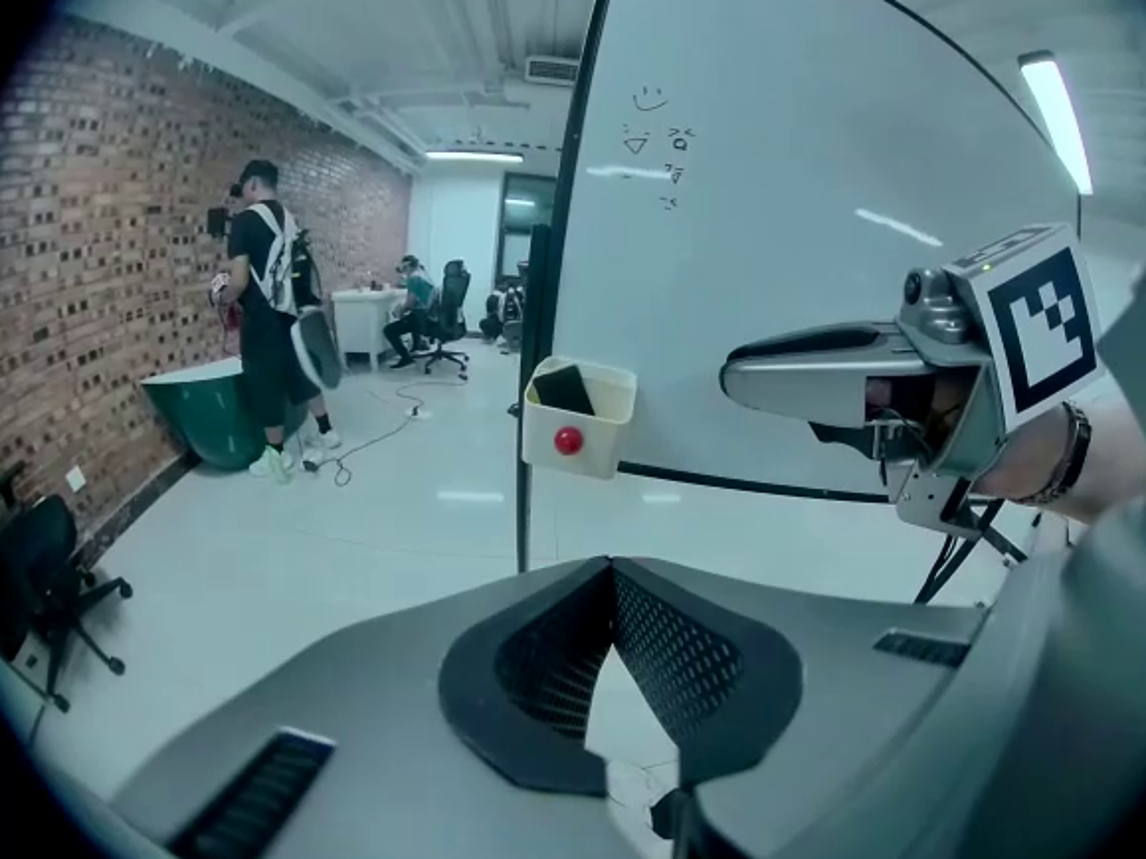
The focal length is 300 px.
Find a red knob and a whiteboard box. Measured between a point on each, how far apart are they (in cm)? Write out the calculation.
Red knob: pixel (567, 440), depth ≈ 30.5 cm
Whiteboard box: pixel (610, 386), depth ≈ 39.0 cm
Difference in the image plane ≈ 7.5 cm
Depth difference = 39.0 − 30.5 = 8.5 cm
Straight-line distance = √(difference in the image plane² + depth difference²) = √(7.5² + 8.5²) = 11.3 cm
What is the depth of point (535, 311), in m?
0.36
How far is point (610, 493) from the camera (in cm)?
166.0
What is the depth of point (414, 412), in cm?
208.2
